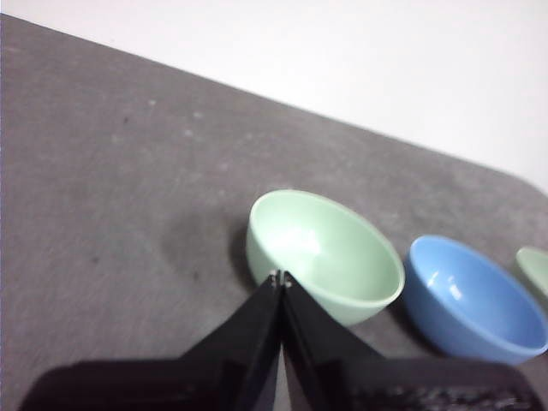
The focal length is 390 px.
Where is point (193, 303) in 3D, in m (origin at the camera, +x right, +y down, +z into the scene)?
(-0.063, 0.071, 0.282)

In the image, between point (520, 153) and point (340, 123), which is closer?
point (340, 123)

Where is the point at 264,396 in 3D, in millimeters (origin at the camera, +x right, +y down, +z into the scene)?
(-4, 48, 98)

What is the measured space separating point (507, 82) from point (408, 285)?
0.796m

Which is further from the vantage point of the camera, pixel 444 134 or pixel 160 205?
pixel 444 134

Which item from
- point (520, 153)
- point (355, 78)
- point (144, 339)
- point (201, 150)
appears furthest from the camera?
point (520, 153)

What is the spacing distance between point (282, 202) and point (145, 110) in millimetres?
278

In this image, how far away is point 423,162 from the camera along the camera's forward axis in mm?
858

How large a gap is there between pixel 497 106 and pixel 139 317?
38.80 inches

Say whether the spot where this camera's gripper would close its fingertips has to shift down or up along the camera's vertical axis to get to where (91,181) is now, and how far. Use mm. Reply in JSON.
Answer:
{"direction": "up", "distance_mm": 49}

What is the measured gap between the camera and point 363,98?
0.857 metres

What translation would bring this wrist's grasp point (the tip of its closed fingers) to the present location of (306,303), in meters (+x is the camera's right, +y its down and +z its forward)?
(0.007, 0.000, -0.027)

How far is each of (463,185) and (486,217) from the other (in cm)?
13.2

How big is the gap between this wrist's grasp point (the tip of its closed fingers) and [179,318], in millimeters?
158

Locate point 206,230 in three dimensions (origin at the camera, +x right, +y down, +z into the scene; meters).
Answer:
(-0.068, 0.023, 0.359)

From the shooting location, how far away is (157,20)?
682mm

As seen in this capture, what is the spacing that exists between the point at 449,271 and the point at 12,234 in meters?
0.397

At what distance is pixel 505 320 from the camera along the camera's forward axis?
0.378 meters

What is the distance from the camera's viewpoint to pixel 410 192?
668 mm

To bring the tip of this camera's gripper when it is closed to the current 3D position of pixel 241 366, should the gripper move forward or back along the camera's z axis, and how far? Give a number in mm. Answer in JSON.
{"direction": "back", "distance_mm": 62}

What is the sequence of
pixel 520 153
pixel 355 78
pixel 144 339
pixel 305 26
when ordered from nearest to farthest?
pixel 144 339
pixel 305 26
pixel 355 78
pixel 520 153

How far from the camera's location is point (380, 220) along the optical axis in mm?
529

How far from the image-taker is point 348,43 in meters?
0.782

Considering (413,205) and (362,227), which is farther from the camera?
(413,205)

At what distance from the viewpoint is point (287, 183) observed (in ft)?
1.669

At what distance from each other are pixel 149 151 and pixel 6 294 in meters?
0.233

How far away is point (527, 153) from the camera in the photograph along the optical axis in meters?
1.062
